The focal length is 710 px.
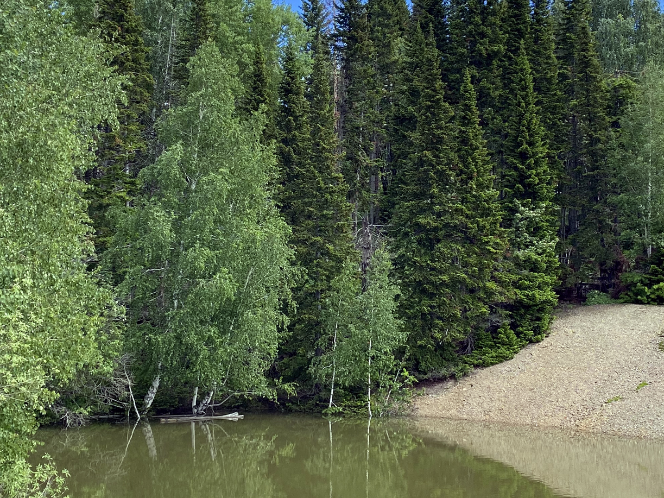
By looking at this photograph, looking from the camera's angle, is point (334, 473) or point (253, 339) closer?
point (334, 473)

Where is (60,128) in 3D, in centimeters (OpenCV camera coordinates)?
(-566, -255, 1490)

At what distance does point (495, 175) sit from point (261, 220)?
15388 millimetres

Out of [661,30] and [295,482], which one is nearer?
[295,482]

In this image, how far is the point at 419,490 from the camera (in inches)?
807

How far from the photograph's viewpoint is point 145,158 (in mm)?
36277

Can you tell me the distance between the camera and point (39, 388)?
12.4 metres

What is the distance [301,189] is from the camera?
3526 centimetres

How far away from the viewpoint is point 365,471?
75.7 feet

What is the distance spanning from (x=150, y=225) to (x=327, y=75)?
17482 mm

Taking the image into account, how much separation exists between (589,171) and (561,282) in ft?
24.2

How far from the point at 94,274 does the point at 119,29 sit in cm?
1782

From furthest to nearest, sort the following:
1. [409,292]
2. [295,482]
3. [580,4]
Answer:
[580,4], [409,292], [295,482]

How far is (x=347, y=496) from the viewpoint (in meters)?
19.9

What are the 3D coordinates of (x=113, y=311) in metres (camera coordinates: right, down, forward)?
(-7.88, 2.19, 26.37)

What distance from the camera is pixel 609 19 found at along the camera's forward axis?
56.4 m

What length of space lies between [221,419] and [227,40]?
2371 centimetres

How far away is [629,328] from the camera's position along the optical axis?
34.8 m

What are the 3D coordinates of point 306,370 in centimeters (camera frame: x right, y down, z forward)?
(-118, 566, 3450)

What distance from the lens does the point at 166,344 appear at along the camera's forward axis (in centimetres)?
2859

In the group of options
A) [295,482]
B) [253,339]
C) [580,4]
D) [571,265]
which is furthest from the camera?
[580,4]

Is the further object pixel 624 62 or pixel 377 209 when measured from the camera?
pixel 624 62

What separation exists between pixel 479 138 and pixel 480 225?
190 inches
